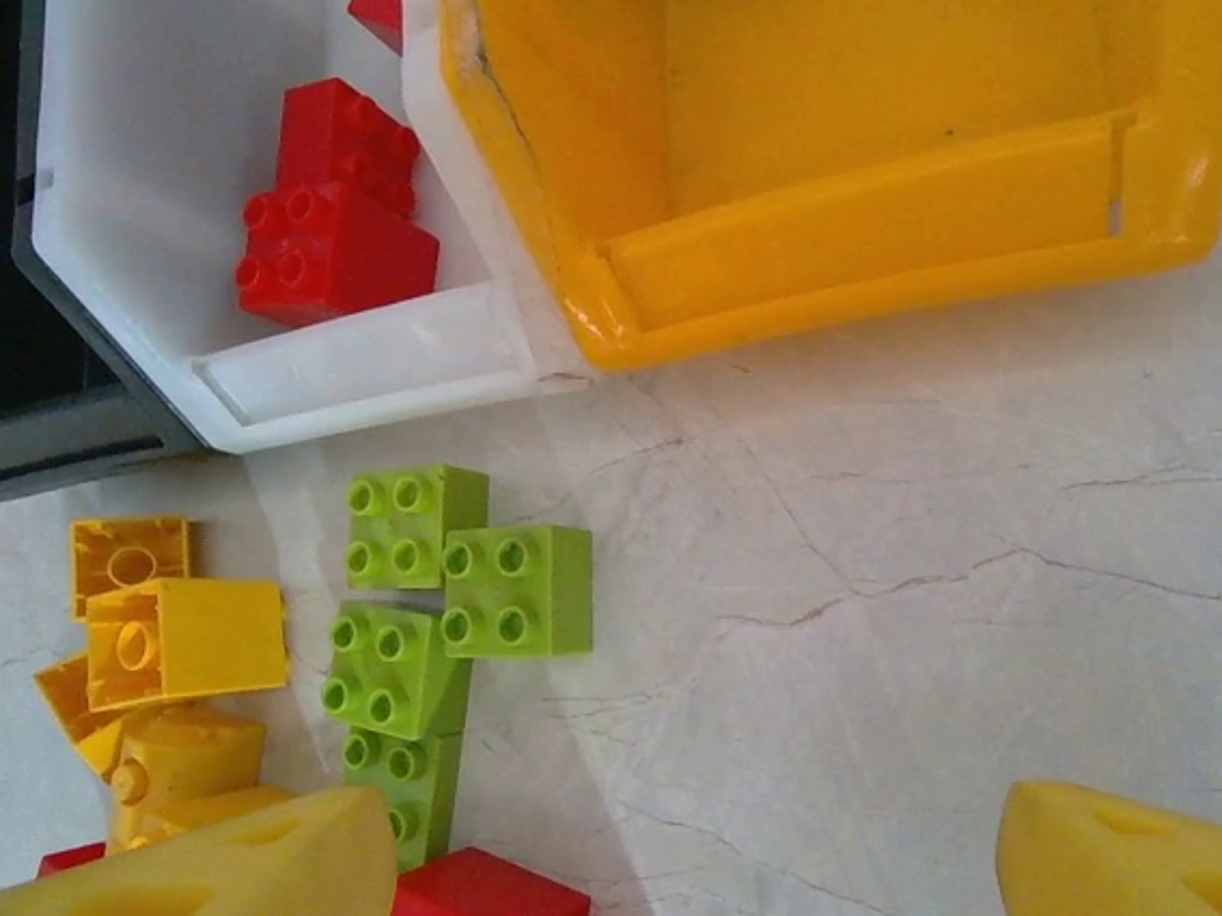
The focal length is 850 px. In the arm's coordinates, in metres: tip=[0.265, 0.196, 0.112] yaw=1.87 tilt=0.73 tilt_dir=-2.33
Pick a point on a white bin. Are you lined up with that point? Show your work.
White bin: at (164, 80)
Where the gripper would land if lowered straight down: (878, 736)
Offset right in the picture: about -0.165 m
Offset up in the picture: about 0.168 m
Picture right, in the arm's axes = (cos(yaw), sin(yaw)) = (cos(1.87), sin(1.87)) = (-0.295, 0.956)
Picture up, in the arm's axes = (-sin(yaw), cos(yaw)) = (-0.956, -0.295)
Move = offset right * picture right + offset up * picture up = -0.165 * (-0.295, 0.956) + 0.168 * (-0.956, -0.295) = (-0.112, -0.207) m
Goal = tip + move = (0.265, 0.196) + (-0.112, -0.207) = (0.153, -0.011) m
Distance to move = sqrt((-0.112)^2 + (-0.207)^2) = 0.235 m
Lined up (within 0.02 m)? 0.235 >= 0.02, so no
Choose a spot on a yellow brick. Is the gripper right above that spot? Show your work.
Yellow brick: at (169, 636)
Where the gripper would land if lowered straight down: (878, 736)
Offset right in the picture: about -0.175 m
Offset up in the picture: about 0.024 m
Picture right, in the arm's axes = (cos(yaw), sin(yaw)) = (cos(1.87), sin(1.87)) = (-0.295, 0.956)
Picture up, in the arm's axes = (-sin(yaw), cos(yaw)) = (-0.956, -0.295)
Move = offset right * picture right + offset up * picture up = -0.175 * (-0.295, 0.956) + 0.024 * (-0.956, -0.295) = (0.029, -0.174) m
Goal = tip + move = (0.265, 0.196) + (0.029, -0.174) = (0.294, 0.022) m
Distance to move = sqrt(0.029^2 + (-0.174)^2) = 0.176 m
Lined up (within 0.02 m)? 0.176 >= 0.02, so no
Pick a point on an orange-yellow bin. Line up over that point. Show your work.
Orange-yellow bin: at (729, 167)
Where the gripper would land if lowered straight down: (878, 736)
Offset right in the picture: about -0.027 m
Offset up in the picture: about 0.135 m
Picture right, in the arm's axes = (cos(yaw), sin(yaw)) = (cos(1.87), sin(1.87)) = (-0.295, 0.956)
Picture up, in the arm's axes = (-sin(yaw), cos(yaw)) = (-0.956, -0.295)
Move = offset right * picture right + offset up * picture up = -0.027 * (-0.295, 0.956) + 0.135 * (-0.956, -0.295) = (-0.121, -0.066) m
Goal = tip + move = (0.265, 0.196) + (-0.121, -0.066) = (0.144, 0.130) m
Distance to move = sqrt((-0.121)^2 + (-0.066)^2) = 0.138 m
Lined up already (within 0.02 m)? 0.138 >= 0.02, so no
